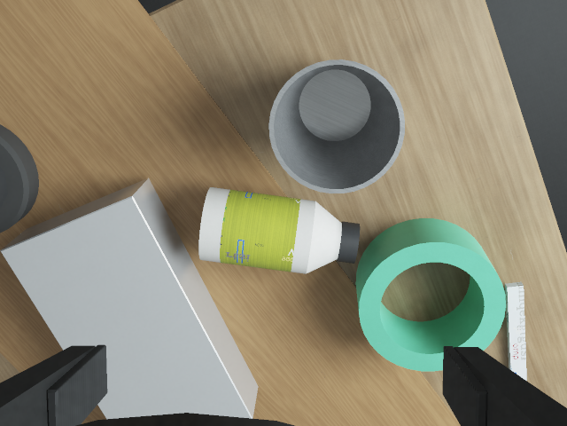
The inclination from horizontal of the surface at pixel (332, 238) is 42°.
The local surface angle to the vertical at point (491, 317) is 90°.
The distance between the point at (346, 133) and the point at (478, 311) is 166 mm.
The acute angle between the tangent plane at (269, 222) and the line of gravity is 53°.
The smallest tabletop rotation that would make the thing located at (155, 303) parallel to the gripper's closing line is 67°.
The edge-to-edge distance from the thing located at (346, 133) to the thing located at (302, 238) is 33 mm.
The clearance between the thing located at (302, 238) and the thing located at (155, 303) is 20 mm.
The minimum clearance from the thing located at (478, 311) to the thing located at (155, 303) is 112 mm.
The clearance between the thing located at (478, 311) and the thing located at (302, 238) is 10 mm.
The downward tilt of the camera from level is 69°.
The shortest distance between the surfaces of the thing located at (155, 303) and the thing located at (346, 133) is 115 mm.
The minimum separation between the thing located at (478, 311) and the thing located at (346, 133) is 67 mm.
